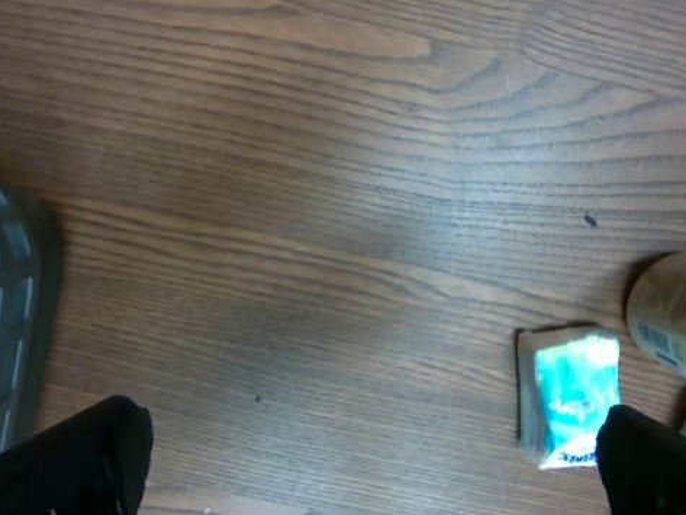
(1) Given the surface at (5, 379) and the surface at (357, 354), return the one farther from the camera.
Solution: The surface at (357, 354).
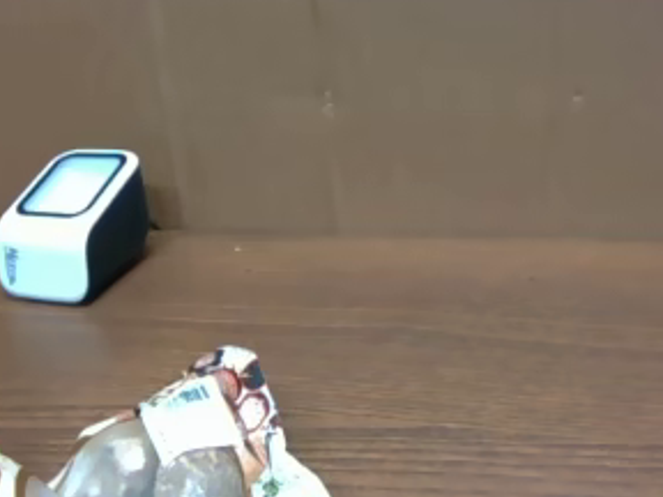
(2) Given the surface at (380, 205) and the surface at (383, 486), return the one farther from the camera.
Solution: The surface at (380, 205).
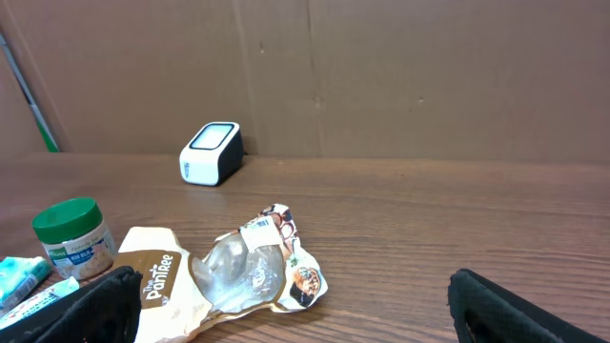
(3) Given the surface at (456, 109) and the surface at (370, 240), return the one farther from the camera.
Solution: The surface at (456, 109).
